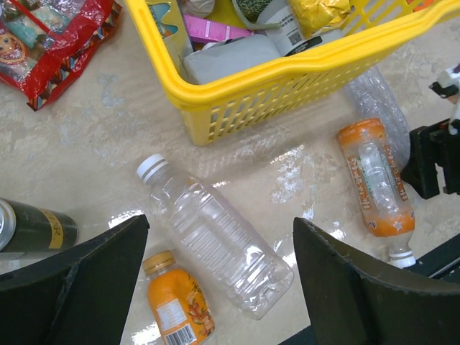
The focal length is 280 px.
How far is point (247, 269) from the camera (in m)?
0.328
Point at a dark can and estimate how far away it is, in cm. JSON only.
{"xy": [32, 226], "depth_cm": 26.7}
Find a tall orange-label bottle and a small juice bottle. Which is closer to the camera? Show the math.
Tall orange-label bottle: at (377, 180), depth: about 39.3 cm
Small juice bottle: at (176, 305), depth: about 32.4 cm
Depths: 32.4 < 39.3
Answer: small juice bottle
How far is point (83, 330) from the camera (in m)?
0.083
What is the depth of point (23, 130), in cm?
39.0
